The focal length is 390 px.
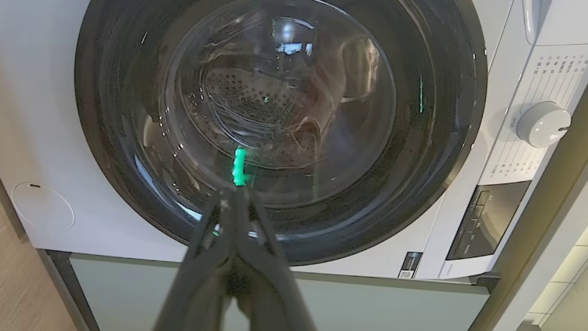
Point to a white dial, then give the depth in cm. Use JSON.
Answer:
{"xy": [542, 124], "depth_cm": 46.8}

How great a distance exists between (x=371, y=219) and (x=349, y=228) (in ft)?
0.110

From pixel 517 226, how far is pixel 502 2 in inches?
14.39

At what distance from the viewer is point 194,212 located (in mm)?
541

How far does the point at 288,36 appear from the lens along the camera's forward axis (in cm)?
44.7

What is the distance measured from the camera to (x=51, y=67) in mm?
448

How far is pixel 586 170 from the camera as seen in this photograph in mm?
510

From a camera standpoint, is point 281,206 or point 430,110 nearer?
point 430,110

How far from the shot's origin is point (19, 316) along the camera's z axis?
679mm

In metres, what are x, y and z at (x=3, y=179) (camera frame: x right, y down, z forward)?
(-0.473, 0.024, 0.571)

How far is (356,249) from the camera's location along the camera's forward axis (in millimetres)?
565

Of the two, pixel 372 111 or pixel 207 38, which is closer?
pixel 207 38

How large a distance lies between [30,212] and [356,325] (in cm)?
63.5

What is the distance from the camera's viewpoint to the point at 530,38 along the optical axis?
42.3 centimetres

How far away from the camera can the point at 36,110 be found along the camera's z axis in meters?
0.488

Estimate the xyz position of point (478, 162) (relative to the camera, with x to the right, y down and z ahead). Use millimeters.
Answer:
(231, -4, 517)

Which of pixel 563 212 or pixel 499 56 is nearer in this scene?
pixel 499 56

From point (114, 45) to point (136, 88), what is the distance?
0.057 m
